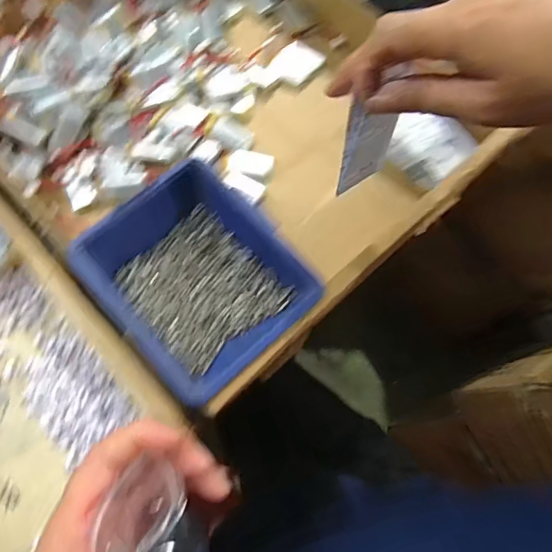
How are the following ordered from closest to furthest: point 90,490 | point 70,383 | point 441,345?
point 90,490, point 70,383, point 441,345

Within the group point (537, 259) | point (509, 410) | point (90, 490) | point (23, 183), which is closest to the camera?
point (90, 490)

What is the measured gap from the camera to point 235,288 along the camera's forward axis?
34.5cm

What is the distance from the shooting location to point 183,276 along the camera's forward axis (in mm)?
346

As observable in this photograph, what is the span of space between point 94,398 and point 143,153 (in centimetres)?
20.2

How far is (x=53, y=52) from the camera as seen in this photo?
14.16 inches

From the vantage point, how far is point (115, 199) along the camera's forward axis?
36.8cm

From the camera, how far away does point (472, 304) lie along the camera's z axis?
94.5 centimetres

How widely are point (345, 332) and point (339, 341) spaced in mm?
24

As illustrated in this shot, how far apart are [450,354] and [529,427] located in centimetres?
38.4

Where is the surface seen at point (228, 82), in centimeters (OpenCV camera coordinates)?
(-4.7, -17.9, 41.6)

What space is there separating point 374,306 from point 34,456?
863 mm

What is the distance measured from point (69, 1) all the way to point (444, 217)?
71.5cm

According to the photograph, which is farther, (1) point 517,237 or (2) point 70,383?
(1) point 517,237

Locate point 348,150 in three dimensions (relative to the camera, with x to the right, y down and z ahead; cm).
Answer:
(4.1, -7.5, 27.8)

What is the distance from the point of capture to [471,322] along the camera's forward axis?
964 mm

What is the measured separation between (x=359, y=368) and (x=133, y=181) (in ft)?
2.817

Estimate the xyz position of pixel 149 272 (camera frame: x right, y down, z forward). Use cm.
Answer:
(-10.0, -0.3, 33.8)

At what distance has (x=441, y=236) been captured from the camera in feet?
3.007

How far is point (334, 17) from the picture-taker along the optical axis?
0.439 m

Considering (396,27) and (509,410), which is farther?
(509,410)

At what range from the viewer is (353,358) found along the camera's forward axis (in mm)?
1108

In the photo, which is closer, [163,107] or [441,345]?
[163,107]
